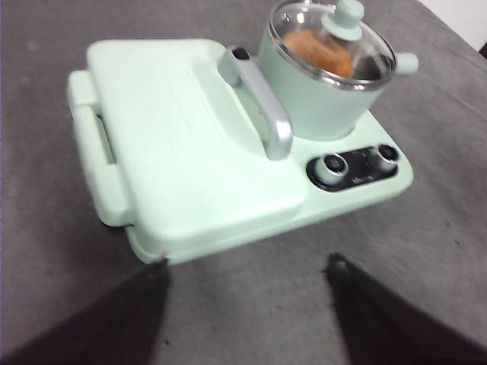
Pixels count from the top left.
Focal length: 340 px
1. By how much, and which way, is the orange-brown potato off to the side of the gripper?
Probably 7.9 cm right.
2. Looking through the wrist camera, do I go up or down to face the orange-brown potato head-on?
Nudge it up.
3. How far in the gripper's pointing direction does the orange-brown potato lie beyond the fingertips?
31.7 cm or so.
